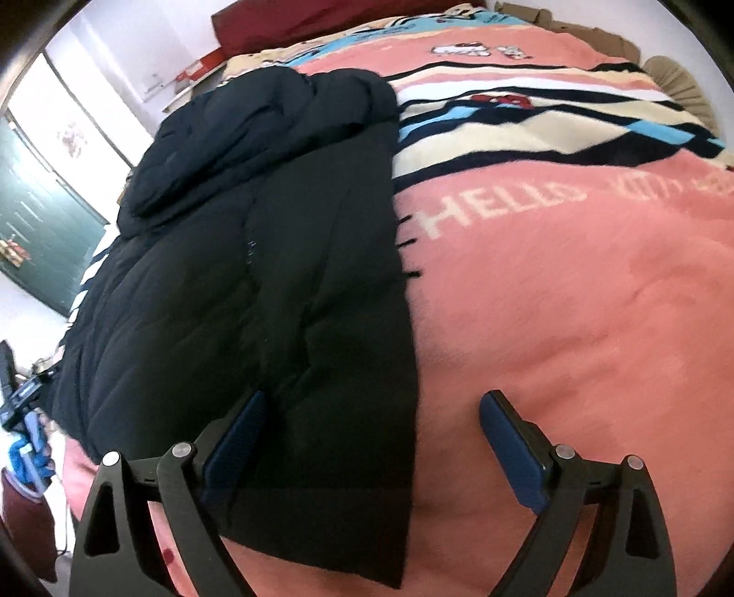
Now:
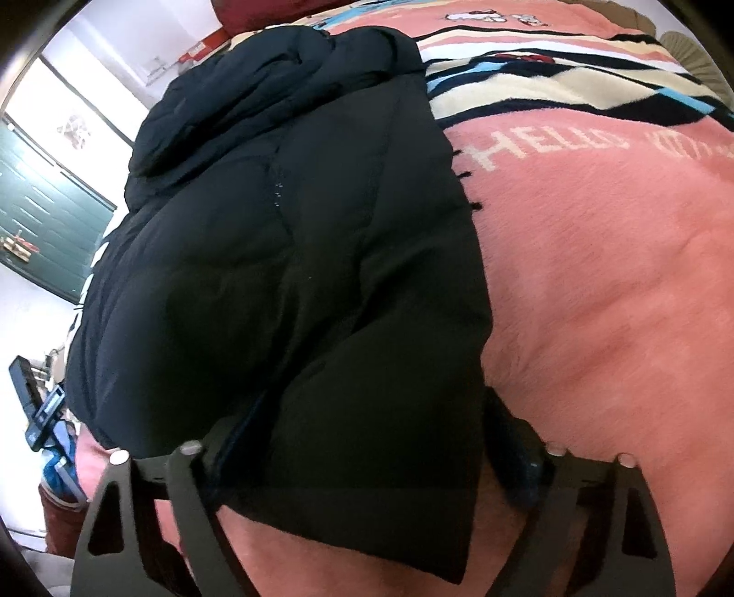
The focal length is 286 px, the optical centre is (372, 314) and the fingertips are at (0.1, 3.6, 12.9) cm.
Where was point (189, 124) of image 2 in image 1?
[178, 180]
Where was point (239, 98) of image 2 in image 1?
[224, 152]
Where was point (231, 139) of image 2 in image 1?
[215, 189]
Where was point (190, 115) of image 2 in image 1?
[179, 172]
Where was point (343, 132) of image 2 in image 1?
[310, 194]
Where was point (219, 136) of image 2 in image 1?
[206, 182]
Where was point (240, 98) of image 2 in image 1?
[224, 152]
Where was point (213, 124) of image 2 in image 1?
[200, 175]
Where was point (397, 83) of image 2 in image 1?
[368, 137]
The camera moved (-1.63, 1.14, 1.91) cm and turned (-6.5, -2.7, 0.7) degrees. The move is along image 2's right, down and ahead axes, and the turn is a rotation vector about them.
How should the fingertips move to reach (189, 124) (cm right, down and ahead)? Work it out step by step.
Match in image 1: (178, 180)
Lens distortion: too large to triangulate
Depth by eye ≈ 16.4 cm
Right of the camera ≈ -15.5 cm
Down from the camera ≈ -16.1 cm
Offset = (right, down, depth) - fingertips = (-15.5, -16.1, 16.4) - (0.1, 3.6, 12.9) = (-15.6, -19.7, 3.5) cm
Between the fingers? no
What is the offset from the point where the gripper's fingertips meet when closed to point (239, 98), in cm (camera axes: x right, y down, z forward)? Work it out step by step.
Match in image 1: (224, 152)
Lens distortion: too large to triangulate
Depth by eye ≈ 16.2 cm
Right of the camera ≈ -10.7 cm
Down from the camera ≈ -17.4 cm
Offset = (right, down, depth) - fingertips = (-10.7, -17.4, 16.2) - (0.1, 3.6, 12.9) = (-10.8, -21.0, 3.3) cm
Between the fingers? no
